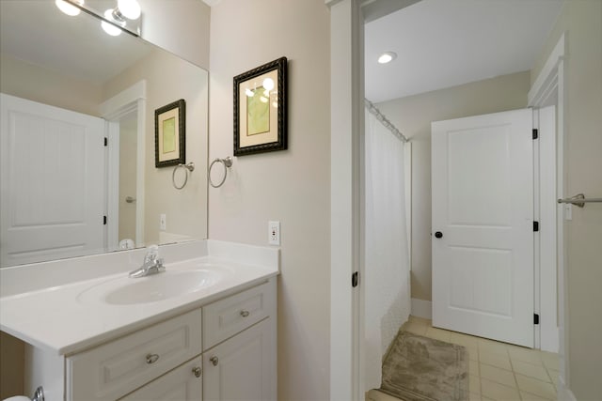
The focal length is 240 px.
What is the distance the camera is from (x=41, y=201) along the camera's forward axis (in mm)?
958

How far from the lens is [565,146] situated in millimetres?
1375

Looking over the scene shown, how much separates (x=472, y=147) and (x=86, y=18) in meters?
2.86

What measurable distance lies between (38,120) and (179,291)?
0.89 metres

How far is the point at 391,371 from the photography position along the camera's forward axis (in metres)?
1.79

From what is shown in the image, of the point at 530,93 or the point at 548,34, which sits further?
the point at 530,93

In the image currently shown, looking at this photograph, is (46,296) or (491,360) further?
(491,360)

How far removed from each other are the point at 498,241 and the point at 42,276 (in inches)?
119

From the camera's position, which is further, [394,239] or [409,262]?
[409,262]

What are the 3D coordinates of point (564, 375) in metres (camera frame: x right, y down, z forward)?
(1.52, 1.01, 1.41)

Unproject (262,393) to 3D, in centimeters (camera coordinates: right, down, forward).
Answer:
(-17, 87, 110)

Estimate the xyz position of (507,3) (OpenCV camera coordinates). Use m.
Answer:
(1.26, -1.21, 1.49)

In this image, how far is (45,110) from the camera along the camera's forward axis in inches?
38.0

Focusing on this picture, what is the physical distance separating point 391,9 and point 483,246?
7.12ft

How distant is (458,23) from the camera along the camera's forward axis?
1.67 metres

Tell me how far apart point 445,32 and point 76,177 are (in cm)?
238

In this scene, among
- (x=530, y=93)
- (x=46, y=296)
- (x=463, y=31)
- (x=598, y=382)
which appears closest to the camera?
(x=46, y=296)

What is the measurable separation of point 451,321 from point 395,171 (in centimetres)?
156

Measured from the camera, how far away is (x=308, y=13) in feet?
3.61

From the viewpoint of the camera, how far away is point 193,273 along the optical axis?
1227 mm

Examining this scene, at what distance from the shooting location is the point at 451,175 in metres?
2.39

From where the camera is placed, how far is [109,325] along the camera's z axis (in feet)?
2.14

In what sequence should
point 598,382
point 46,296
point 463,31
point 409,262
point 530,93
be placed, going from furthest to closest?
point 409,262 > point 530,93 > point 463,31 > point 598,382 > point 46,296
